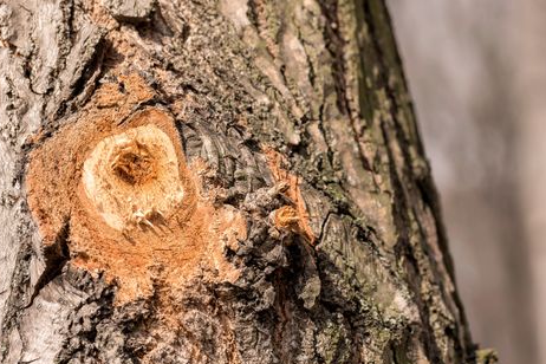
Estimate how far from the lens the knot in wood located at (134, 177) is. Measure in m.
0.681 metres or so.
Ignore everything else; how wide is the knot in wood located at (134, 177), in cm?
Maybe 5.0 centimetres.
